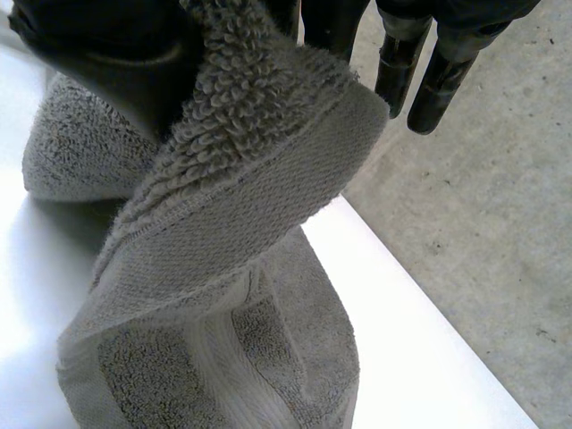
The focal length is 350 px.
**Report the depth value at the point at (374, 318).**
46.5 centimetres

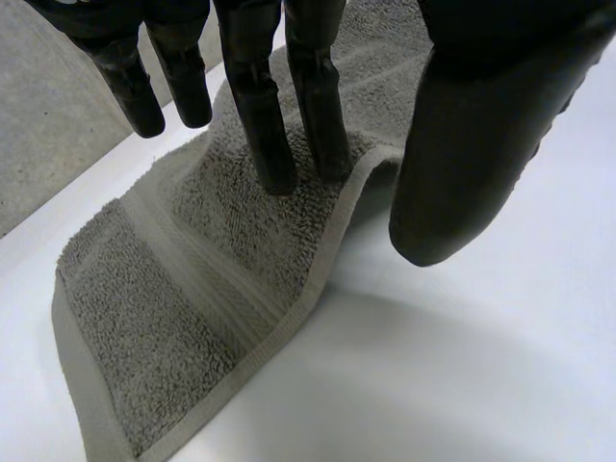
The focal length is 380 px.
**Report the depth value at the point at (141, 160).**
47.8 centimetres

